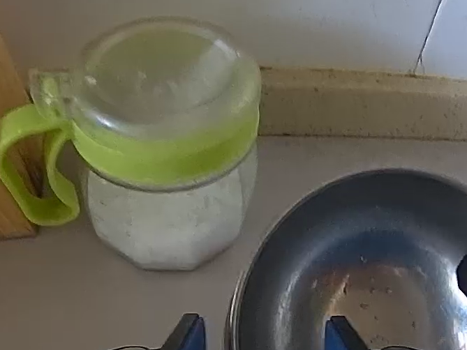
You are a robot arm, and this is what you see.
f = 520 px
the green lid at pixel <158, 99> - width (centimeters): 7.9
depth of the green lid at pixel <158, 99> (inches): 7.5
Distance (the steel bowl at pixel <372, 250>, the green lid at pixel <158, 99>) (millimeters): 95
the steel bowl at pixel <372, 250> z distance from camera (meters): 0.162
